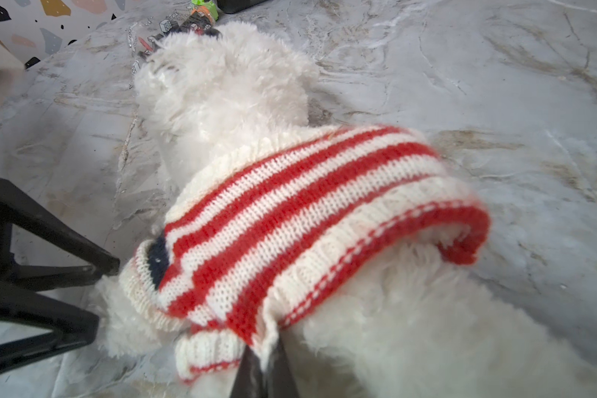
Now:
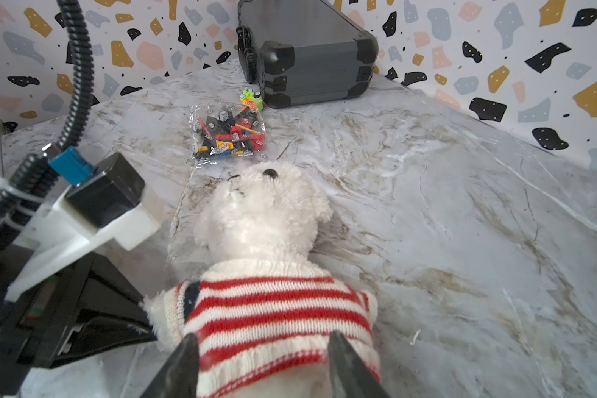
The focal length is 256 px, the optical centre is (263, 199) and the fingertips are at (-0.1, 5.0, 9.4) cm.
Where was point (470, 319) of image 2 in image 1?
[503, 176]
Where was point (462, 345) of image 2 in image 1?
[495, 208]
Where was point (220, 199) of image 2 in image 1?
[147, 92]
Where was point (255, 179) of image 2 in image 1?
[186, 42]
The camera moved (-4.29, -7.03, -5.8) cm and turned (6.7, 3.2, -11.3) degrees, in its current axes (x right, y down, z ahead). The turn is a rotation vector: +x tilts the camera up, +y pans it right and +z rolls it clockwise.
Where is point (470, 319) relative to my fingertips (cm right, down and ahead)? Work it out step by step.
Match in image 1: (503, 176)
Lens distortion: small, but non-square pixels can throw off triangulation
Depth by eye ~ 25.1 cm
Right of the camera ~ 20.3 cm
Down from the camera ~ 11.0 cm
From the fingertips = (right, down, depth) - fingertips = (20.3, 11.0, 25.1) - (-0.1, 5.0, 9.4) = (20.4, 6.0, 15.7) cm
Is that point where the fingertips would close? no
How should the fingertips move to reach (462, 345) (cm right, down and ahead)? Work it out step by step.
Match in image 1: (495, 208)
Lens distortion: small, but non-square pixels can throw off triangulation
Depth by eye ~ 23.7 cm
Right of the camera ~ 18.5 cm
Down from the camera ~ 12.7 cm
From the fingertips = (right, down, depth) - fingertips = (18.5, 12.7, 23.7) - (-0.1, 5.0, 9.4) = (18.6, 7.7, 14.3) cm
Is that point where the fingertips would close? no
